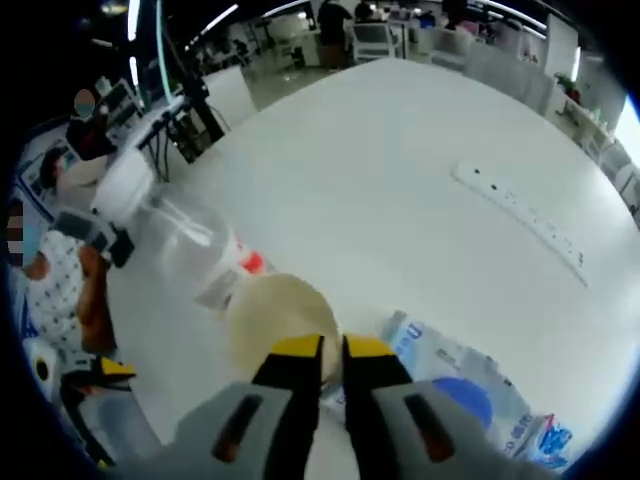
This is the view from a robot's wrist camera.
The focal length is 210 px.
Give me the difference in range between the spot at <253, 167> and the spot at <440, 377>, the first being farther. A rough figure will do.
7 in

How far does the spot at <350, 229> sit from the spot at <258, 234>? A rough figure will do.
4 in

Depth of the spot at <258, 234> from the viewer? A rough figure will do.
9 in

